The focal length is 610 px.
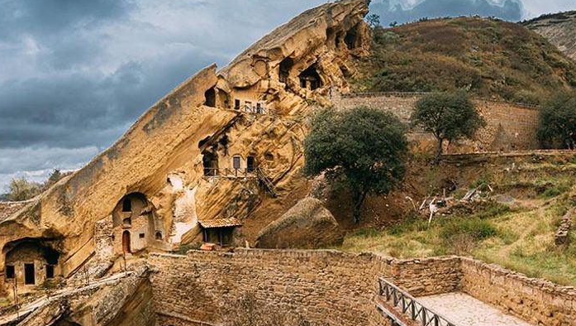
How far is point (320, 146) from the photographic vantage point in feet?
82.1

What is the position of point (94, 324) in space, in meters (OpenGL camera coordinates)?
(-6.30, -5.27, -19.62)

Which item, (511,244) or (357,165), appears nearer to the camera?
(511,244)

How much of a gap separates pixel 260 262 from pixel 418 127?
1670 centimetres

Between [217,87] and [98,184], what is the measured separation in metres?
8.64

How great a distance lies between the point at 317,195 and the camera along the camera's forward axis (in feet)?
89.0

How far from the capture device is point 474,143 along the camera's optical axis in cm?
3290

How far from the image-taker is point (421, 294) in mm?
14090

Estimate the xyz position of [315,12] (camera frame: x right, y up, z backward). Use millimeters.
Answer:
(1663, 9365, -38375)

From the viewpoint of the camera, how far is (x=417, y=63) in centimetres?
4408

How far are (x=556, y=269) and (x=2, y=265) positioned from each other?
1977 centimetres

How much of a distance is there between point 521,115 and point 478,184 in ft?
35.5

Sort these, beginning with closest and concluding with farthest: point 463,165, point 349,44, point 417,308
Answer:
point 417,308
point 463,165
point 349,44

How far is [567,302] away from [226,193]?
18037 mm

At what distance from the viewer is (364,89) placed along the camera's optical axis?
38502 mm

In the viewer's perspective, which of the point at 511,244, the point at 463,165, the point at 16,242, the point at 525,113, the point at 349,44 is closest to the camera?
the point at 511,244

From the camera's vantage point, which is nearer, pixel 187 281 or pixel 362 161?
pixel 187 281

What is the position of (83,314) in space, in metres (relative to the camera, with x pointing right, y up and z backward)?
(-6.73, -5.00, -19.79)

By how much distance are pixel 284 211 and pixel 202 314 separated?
9537 millimetres

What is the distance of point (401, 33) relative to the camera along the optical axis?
2265 inches

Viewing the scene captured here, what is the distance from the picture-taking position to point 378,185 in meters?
25.0

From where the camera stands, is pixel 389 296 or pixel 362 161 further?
pixel 362 161

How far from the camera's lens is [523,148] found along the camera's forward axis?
34.9m
